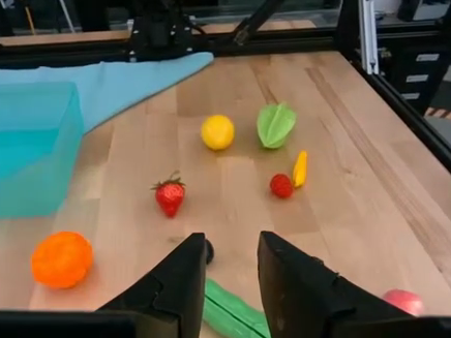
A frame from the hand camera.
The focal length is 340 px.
**Farther from the gripper's fingertips: the lemon or the green pod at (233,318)?
A: the lemon B: the green pod**
A

**For alignment with the gripper, which side of the frame should the orange ball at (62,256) be shifted toward?
A: left B: right**
B

**For horizontal alignment with the stationary gripper, must the strawberry at (171,191) be moved to the left?
A: Yes B: No**
B

**On the screen, to get to the strawberry at (171,191), which vertical direction does the orange ball need to take?
A: down B: up**
B

**What depth direction, closer to the camera or farther from it, takes the lemon to the orange ball?
A: farther B: closer**
B

